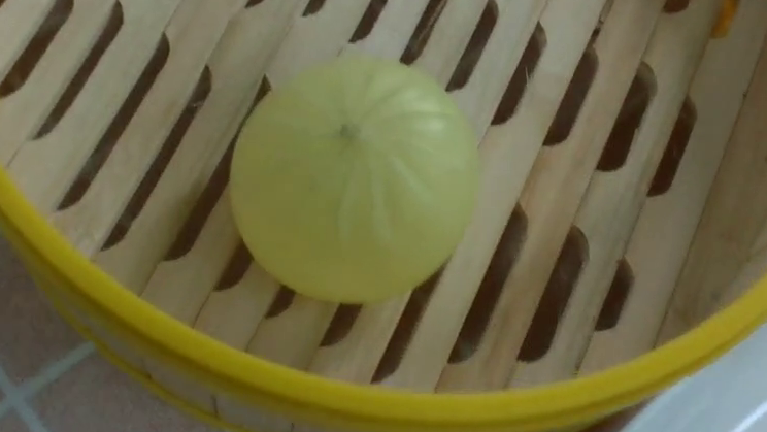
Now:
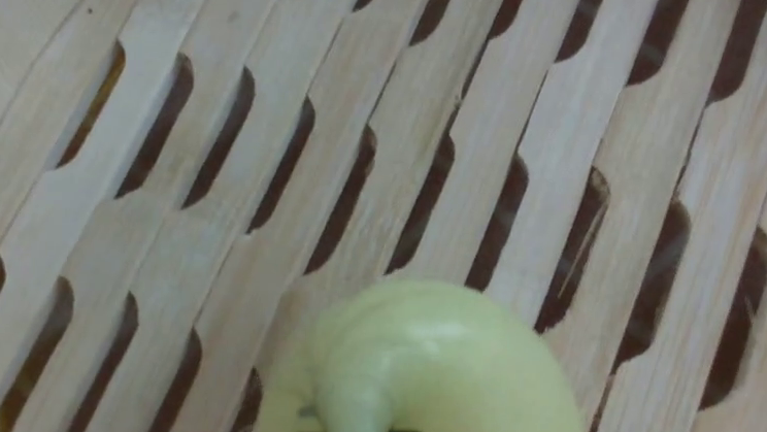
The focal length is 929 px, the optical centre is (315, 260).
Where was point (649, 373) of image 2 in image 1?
[463, 100]
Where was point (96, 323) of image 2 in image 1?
[91, 17]
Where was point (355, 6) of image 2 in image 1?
out of view
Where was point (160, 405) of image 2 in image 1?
[136, 80]
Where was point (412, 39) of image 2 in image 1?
out of view
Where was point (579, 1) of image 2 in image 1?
out of view
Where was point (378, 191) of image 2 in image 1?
out of view
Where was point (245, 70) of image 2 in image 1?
out of view
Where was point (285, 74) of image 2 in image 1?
out of view
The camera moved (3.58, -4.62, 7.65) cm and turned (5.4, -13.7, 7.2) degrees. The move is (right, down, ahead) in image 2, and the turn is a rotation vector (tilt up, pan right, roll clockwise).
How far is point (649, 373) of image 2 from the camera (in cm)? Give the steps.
Same point in image 1: (463, 100)
Lens distortion: small
Corrected for the turn = (463, 100) rotated by (-5.4, 13.7, -7.2) degrees = (683, 149)
Shift in y = 149 - 373 = -224 px
Pixels from centre = 149 - 260 = -111 px
Depth = (focal length * move down - pixels from centre * move ahead) / shift = (929 * (-4.62) - (-111) * 7.65) / (-224) = (-4291.98 - (-849.15)) / (-224) = -3442.83 / (-224) = 15.4 cm
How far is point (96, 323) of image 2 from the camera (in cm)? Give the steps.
Same point in image 1: (91, 17)
Lens distortion: small
Corrected for the turn = (91, 17) rotated by (-5.4, 13.7, -7.2) degrees = (297, 129)
Shift in x = 297 - 96 = 201 px
Pixels from centre = 297 - 315 = -18 px
Depth = (focal length * move right - pixels from centre * move ahead) / shift = (929 * 3.58 - (-18) * 7.65) / 201 = (3325.82 - (-137.7)) / 201 = 3463.52 / 201 = 17.2 cm
